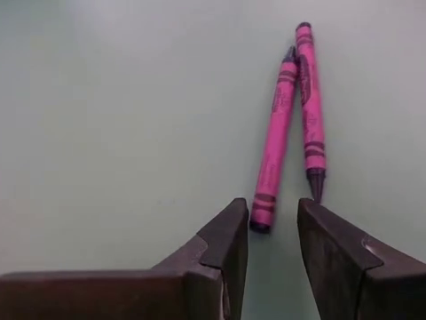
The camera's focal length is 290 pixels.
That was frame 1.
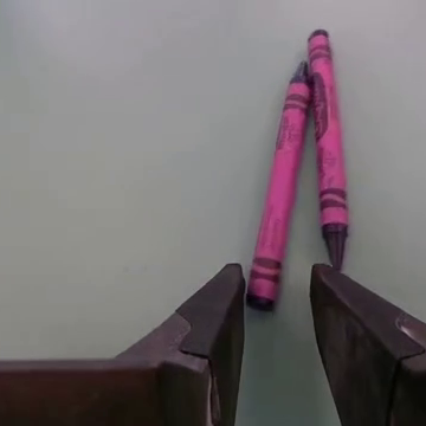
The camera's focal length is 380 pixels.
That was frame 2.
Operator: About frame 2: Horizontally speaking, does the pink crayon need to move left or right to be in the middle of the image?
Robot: Left
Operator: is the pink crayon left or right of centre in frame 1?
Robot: Right
